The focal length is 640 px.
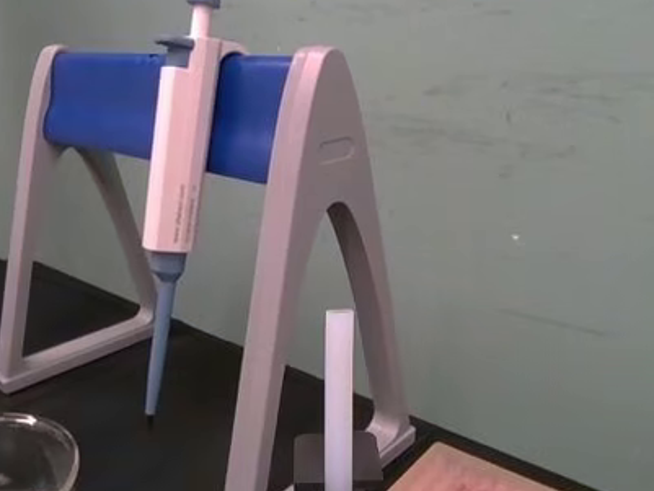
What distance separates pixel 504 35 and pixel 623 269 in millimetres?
259

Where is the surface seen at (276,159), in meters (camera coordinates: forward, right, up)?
(0.321, -0.026, 0.044)

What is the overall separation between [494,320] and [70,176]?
86.3 centimetres

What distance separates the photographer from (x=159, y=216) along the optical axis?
1.150ft

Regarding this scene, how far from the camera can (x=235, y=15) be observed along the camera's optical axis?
0.841 metres

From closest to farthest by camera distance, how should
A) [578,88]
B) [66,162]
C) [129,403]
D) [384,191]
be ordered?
[129,403] → [578,88] → [384,191] → [66,162]

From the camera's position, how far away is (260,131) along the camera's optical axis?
343mm

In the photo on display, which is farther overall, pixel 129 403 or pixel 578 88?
pixel 578 88

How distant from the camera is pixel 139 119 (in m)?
0.415

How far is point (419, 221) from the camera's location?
2.490 ft

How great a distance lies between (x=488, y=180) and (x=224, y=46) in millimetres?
414

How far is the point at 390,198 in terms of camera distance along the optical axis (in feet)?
2.538

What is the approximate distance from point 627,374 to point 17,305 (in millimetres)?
579

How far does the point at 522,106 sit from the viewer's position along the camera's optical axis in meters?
0.650

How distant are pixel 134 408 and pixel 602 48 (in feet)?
1.692

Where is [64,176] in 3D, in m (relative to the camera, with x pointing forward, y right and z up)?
(1.227, -0.514, 0.134)

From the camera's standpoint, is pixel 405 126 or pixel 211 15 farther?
pixel 405 126

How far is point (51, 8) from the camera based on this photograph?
1090mm

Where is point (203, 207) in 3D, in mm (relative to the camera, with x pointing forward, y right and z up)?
(969, -189, 58)

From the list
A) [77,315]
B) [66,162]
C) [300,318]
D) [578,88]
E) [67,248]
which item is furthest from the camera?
[67,248]

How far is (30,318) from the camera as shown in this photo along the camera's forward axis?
654 mm

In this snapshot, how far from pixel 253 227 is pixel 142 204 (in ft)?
0.858

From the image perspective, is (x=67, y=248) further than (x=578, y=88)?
Yes
